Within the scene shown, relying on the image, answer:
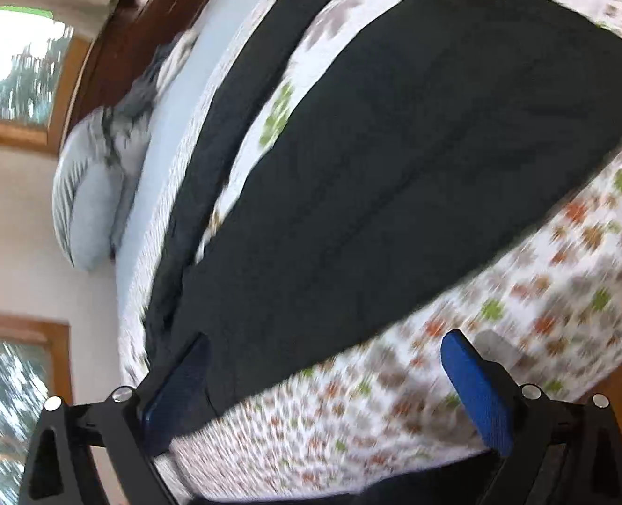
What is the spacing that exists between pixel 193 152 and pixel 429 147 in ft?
1.582

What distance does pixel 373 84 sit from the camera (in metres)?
0.195

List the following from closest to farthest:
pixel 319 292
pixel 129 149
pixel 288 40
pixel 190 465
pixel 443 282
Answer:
1. pixel 443 282
2. pixel 319 292
3. pixel 288 40
4. pixel 190 465
5. pixel 129 149

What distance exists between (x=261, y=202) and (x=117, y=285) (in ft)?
4.696

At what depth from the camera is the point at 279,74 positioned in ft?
1.050

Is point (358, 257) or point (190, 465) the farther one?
point (190, 465)

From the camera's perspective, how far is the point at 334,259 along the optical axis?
207mm

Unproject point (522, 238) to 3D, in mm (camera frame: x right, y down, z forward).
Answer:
(109, -7, 120)

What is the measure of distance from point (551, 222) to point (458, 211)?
5.4 centimetres

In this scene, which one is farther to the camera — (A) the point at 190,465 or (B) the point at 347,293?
(A) the point at 190,465

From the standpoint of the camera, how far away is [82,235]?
1131 millimetres

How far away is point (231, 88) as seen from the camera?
41.4 cm

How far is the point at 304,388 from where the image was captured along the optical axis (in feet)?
0.757

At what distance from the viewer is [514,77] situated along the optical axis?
0.369 ft

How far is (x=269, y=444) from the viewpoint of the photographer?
0.269 meters

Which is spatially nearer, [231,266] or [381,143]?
[381,143]

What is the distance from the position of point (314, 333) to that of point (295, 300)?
1.31 inches

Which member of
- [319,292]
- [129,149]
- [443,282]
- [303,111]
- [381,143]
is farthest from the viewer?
[129,149]

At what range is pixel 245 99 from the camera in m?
0.368

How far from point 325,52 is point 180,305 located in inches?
17.86

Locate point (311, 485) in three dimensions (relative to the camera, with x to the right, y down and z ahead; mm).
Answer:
(-3, 242, 228)

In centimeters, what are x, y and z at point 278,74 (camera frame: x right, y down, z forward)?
(-4.5, -23.0, 32.0)

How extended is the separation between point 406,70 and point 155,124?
129.6cm
